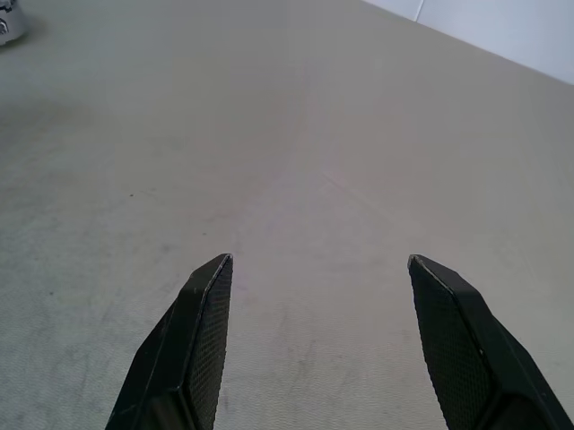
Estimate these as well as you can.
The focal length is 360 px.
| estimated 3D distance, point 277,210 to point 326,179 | 5.1 cm |
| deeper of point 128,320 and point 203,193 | Point 203,193 |
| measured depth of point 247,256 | 20.0 cm |
